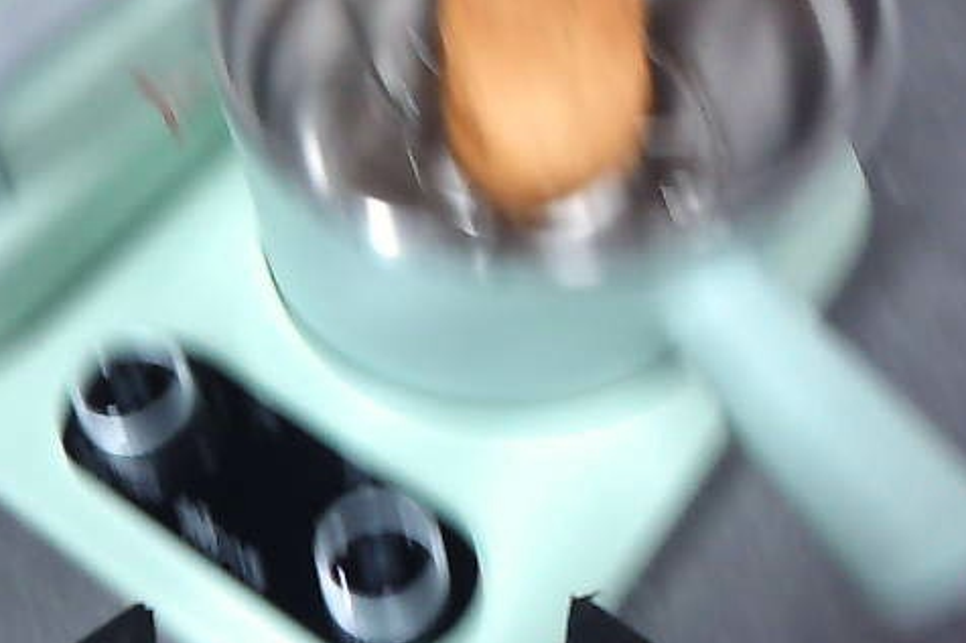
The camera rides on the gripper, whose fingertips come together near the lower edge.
Along the gripper's forward direction, how far do the fingertips have left to the potato near (546,53), in inches? Roughly is fine.
Answer:
5 in.
gripper axis vs the potato near (546,53): inside 1.6 in?
Answer:
No.
